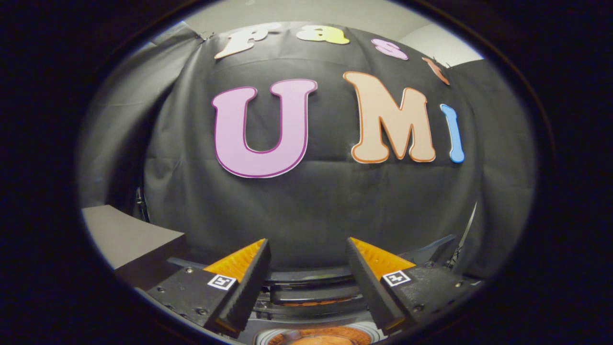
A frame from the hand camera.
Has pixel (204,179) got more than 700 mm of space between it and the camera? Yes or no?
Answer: No.
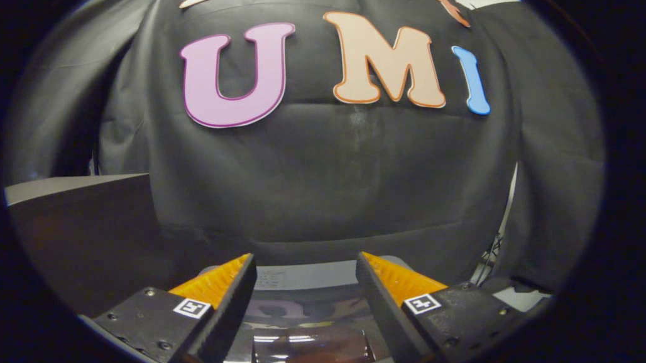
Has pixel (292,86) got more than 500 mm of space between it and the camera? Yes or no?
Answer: No.
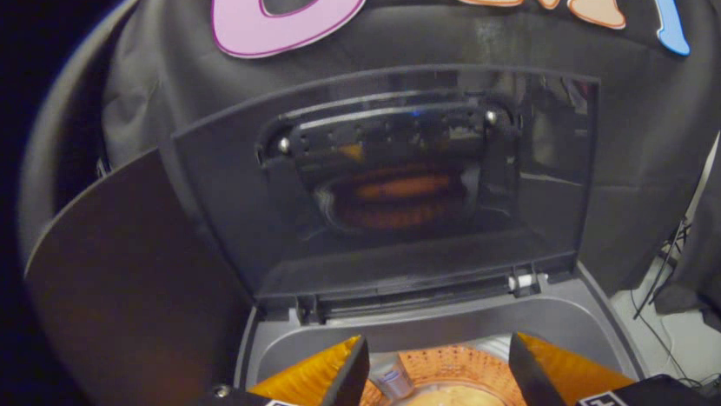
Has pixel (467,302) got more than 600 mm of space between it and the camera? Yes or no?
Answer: No.
